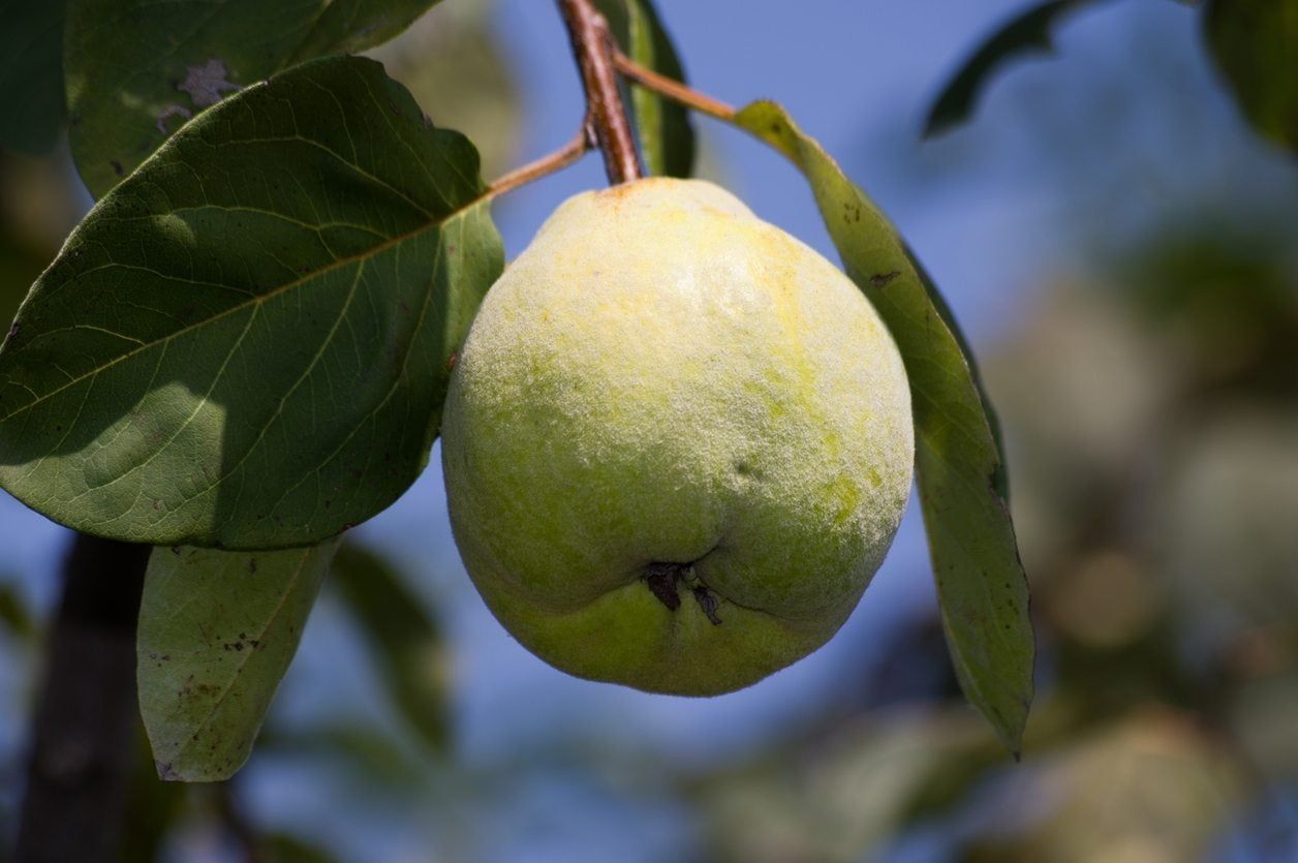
1. How broad is the brown stem @ (671,89), in centimetres? Format: JSON
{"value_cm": 0.3}
2. how wide would u say the yellow-green fruit is
Measure in centimetres. Format: JSON
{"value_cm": 7.5}
3. What does the brown stem @ (671,89) measure lengthwise, in centimetres? Format: JSON
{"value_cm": 2.3}
